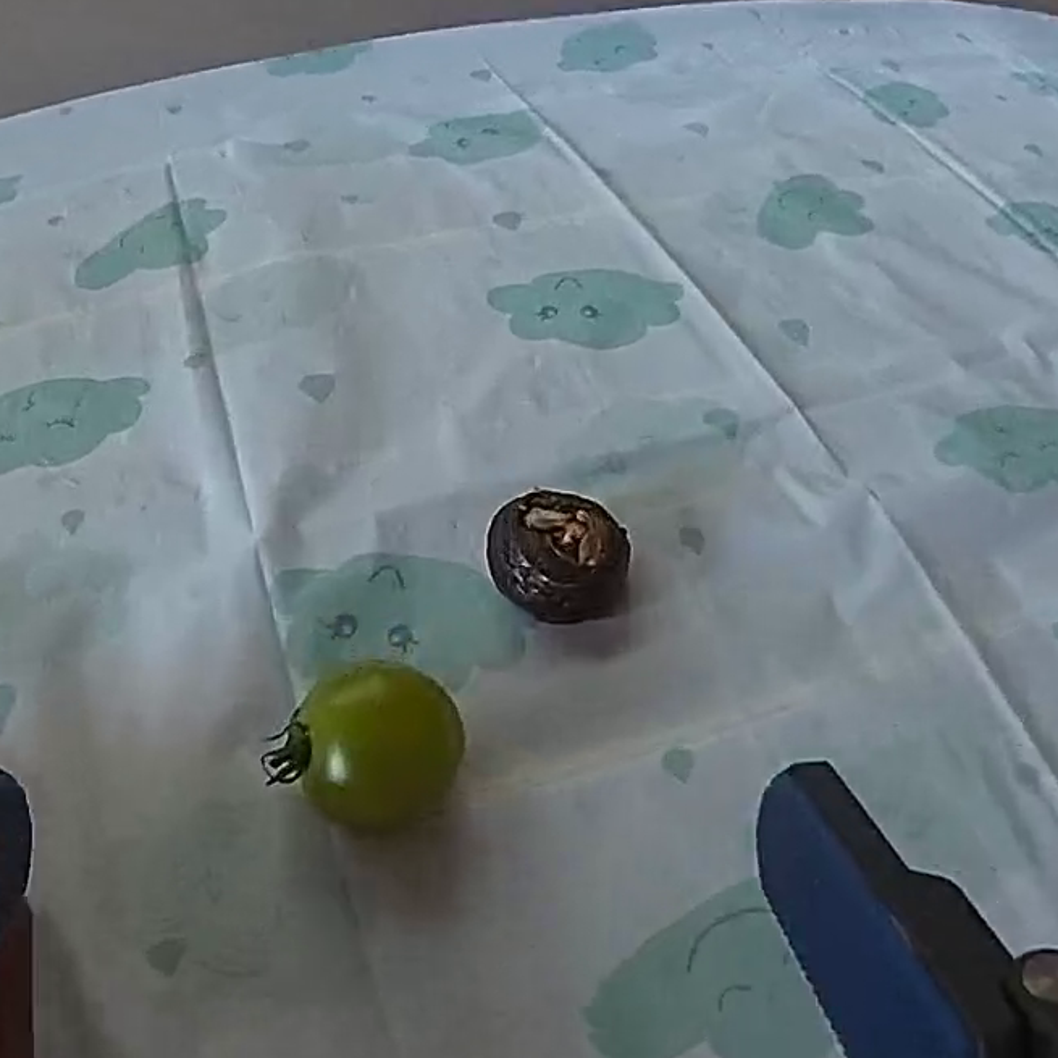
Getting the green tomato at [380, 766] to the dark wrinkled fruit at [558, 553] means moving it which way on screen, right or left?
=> Right.
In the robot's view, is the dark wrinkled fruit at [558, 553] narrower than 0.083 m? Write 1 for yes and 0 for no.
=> 1
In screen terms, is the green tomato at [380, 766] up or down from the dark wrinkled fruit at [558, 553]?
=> Down.
